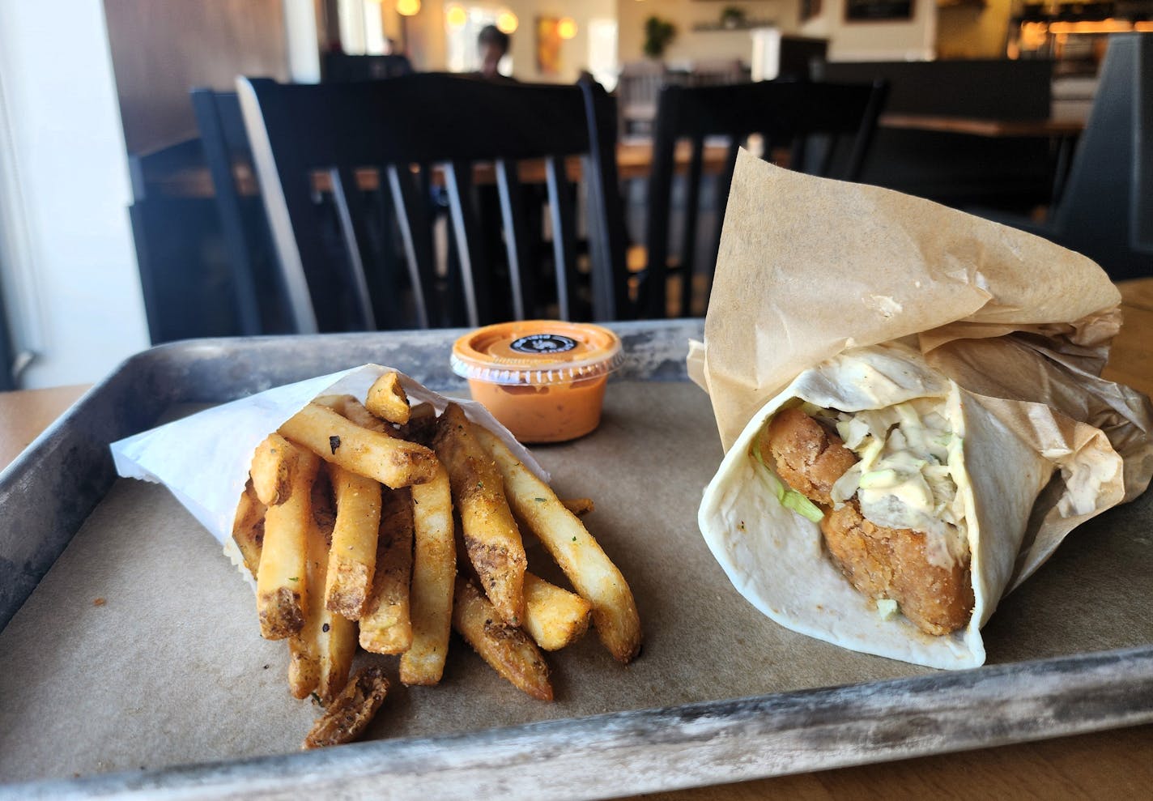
- Measure the straight-line distance from the pile of french fries at (413, 552) to the flour tortilla at (796, 541). In m, please. Just the number.
= 0.127
- gripper aperture needed for the chicken wrap in m? Just the number.
= 0.095
- How long is the sauce container lid in m? Just the number.
= 0.069
- Jaw opening for the french fry at (571, 552) in m? Just the number.
= 0.012
- Could you work out the distance between the white paper cone at (242, 427) and the sauce container lid at (535, 353) in m? Just the number.
= 0.143
